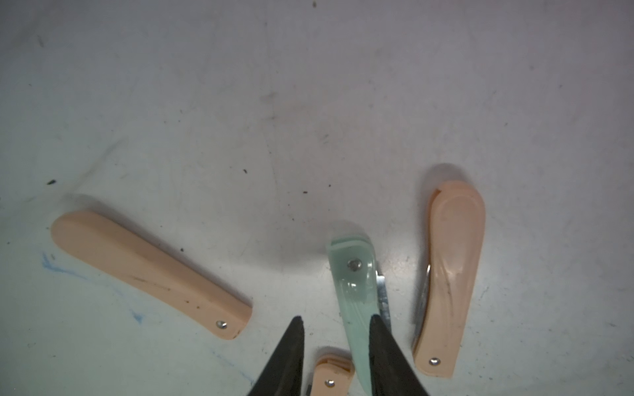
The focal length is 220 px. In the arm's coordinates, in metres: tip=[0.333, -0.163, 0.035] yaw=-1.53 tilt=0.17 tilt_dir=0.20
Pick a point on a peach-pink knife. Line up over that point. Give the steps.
Peach-pink knife: at (449, 280)
Where the gripper would land: (327, 288)
Gap right in the image ~ 0.056 m
Gap up in the image ~ 0.013 m
Image right, in the arm's axes = (cos(yaw), sin(yaw)) = (cos(-1.53), sin(-1.53)) = (0.041, -0.999)
Image up, in the arm's axes = (-sin(yaw), cos(yaw)) = (0.999, 0.041)
Move = gap right * image right + gap up * image up = 0.056 * (0.041, -0.999) + 0.013 * (0.999, 0.041) = (0.015, -0.055) m
Target = tip + move = (0.333, -0.163) + (0.015, -0.055) = (0.348, -0.218) m
Length of the move = sqrt(0.015**2 + (-0.055)**2) = 0.057 m
Lined up before moving (within 0.02 m)? 0.057 >= 0.02, so no
